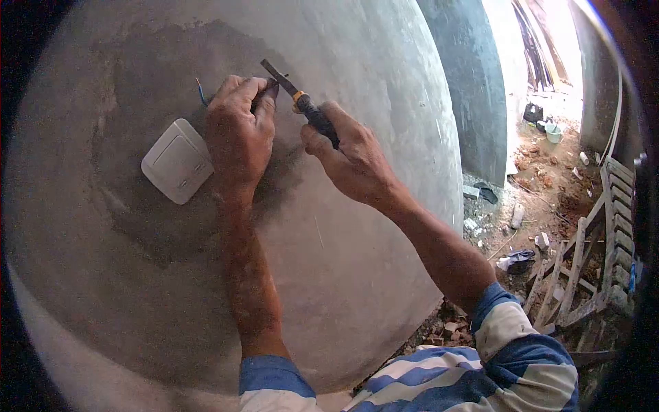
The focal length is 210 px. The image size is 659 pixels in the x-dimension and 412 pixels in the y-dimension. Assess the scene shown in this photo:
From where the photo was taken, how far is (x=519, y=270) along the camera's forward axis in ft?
3.278

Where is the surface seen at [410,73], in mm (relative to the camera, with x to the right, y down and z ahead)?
(169, -275, 343)

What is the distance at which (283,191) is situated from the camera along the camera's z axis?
29.1cm

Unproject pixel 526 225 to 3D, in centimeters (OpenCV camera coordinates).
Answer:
(164.5, 13.9, 115.3)

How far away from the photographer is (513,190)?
4.464ft

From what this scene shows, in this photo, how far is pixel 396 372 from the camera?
1.044 ft

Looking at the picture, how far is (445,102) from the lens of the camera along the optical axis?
438 millimetres

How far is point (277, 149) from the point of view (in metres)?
0.265

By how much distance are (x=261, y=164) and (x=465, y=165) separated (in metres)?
2.107

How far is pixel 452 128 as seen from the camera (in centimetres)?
49.9

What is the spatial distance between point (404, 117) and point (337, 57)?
18.8 centimetres

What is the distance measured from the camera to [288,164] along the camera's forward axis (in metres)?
0.283

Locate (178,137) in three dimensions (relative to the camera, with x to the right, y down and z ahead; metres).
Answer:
(-0.160, -0.077, 0.177)

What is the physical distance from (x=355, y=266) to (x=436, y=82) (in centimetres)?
48.5

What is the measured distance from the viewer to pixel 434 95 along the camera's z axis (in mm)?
403
